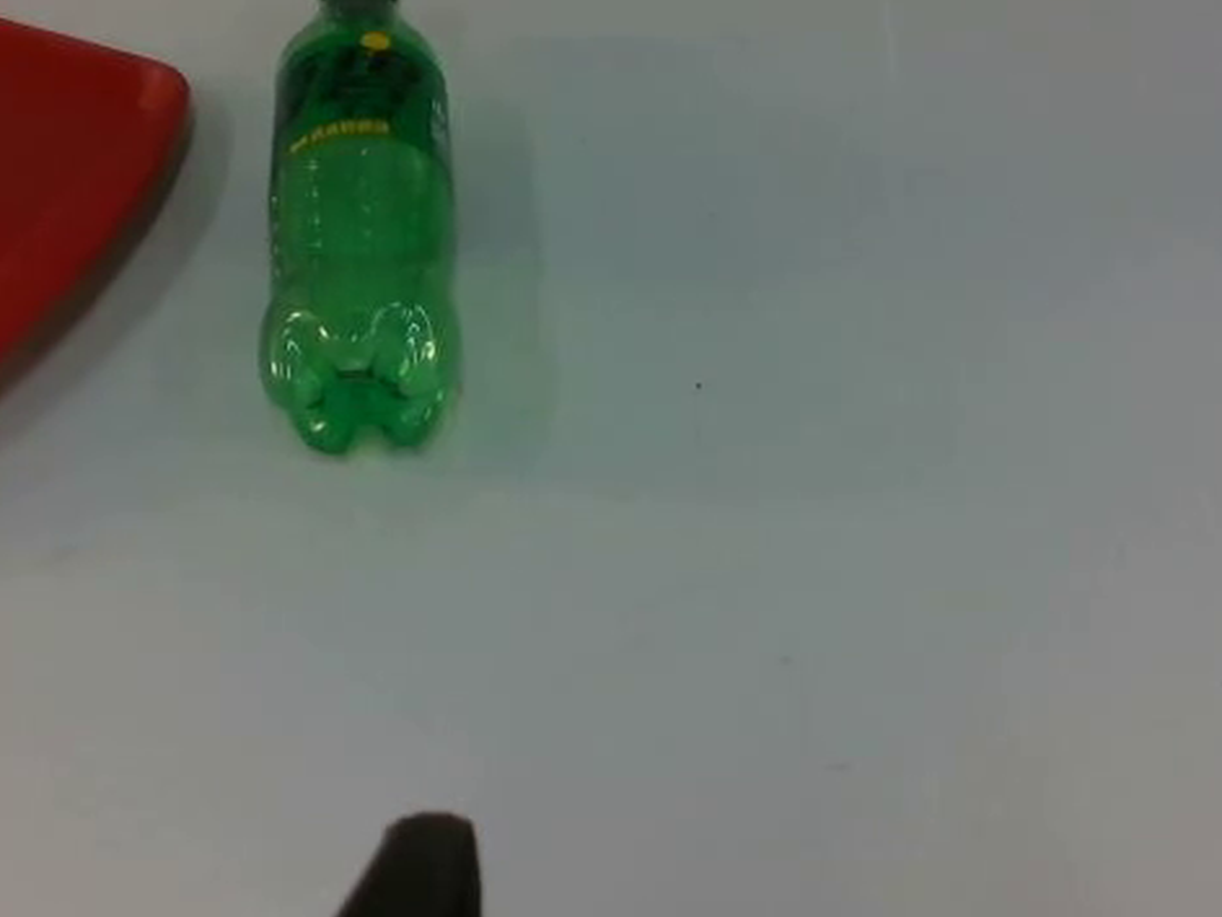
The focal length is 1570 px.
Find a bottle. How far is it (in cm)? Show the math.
Pixel: (358, 348)
Edge pixels: (270, 198), (451, 198)
Apparent size = 451 - 270 = 181 px
Physical size ≈ 6.0 cm
Distance = focal length × physical size / apparent size = 1570 × 6.0 / 181 = 52.0 cm
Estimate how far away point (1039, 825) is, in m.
0.426
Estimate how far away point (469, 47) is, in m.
0.661
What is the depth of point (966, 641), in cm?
46.5
